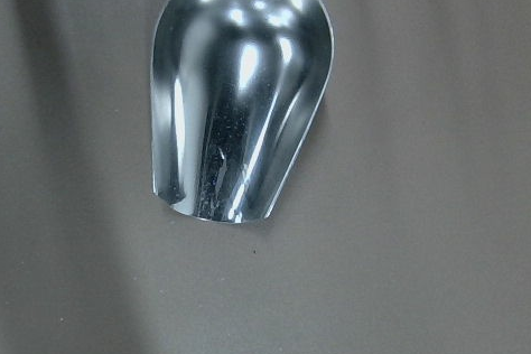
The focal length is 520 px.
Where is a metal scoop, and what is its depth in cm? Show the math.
Location: (238, 96)
Edges: (151, 81), (327, 81)
Span in pixels = 327 - 151 = 176 px
Actual span ~ 10.0 cm
Depth = focal length * actual span / span in pixels = 520 * 10.0 / 176 = 29.5 cm
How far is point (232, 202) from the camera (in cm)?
31.0
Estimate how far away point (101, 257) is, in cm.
32.7
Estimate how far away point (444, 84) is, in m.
0.315
